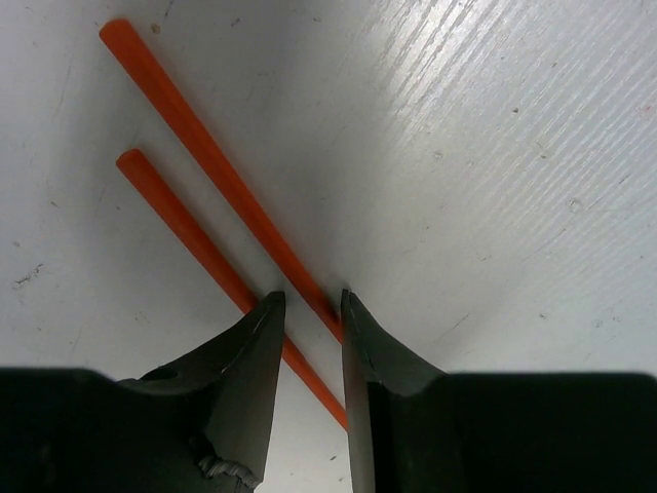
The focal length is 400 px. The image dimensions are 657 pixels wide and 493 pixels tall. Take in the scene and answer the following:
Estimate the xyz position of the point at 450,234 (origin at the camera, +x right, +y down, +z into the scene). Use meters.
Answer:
(0.040, -0.006, 0.133)

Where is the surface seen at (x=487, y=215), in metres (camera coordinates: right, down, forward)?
(0.051, -0.012, 0.128)

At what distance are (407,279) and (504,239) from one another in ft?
0.115

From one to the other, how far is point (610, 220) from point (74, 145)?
168 millimetres

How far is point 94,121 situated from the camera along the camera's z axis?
113 mm

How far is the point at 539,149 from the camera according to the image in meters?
0.116

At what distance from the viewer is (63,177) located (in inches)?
4.83

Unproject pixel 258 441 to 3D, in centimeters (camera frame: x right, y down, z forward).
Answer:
(-1.7, 4.5, 9.6)

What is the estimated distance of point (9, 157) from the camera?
0.120 meters

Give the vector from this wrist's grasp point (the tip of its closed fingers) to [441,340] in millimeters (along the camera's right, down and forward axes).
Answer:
(51, 19, 11)

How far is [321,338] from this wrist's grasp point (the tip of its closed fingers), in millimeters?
21

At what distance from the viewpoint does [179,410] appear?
0.048 metres

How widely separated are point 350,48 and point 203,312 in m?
0.105

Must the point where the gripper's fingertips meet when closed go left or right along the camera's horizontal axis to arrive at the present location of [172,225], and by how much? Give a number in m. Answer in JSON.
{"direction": "left", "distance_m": 0.045}

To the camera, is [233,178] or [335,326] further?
[335,326]

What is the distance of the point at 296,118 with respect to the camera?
112mm

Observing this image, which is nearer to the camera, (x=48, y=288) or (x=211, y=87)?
(x=211, y=87)

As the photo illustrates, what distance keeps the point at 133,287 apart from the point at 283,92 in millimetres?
90

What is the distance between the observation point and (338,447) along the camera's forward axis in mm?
204

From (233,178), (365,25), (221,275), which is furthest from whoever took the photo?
(221,275)

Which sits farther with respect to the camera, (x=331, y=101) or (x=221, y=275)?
(x=221, y=275)

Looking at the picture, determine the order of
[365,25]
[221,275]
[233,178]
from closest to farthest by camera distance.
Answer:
[365,25]
[233,178]
[221,275]

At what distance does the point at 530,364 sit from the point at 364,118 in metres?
0.125

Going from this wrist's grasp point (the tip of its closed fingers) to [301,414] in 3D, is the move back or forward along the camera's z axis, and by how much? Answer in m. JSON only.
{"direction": "forward", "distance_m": 0.039}

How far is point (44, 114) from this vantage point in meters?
0.112

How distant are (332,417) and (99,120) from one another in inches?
6.07

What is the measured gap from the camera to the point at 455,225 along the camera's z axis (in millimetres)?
131
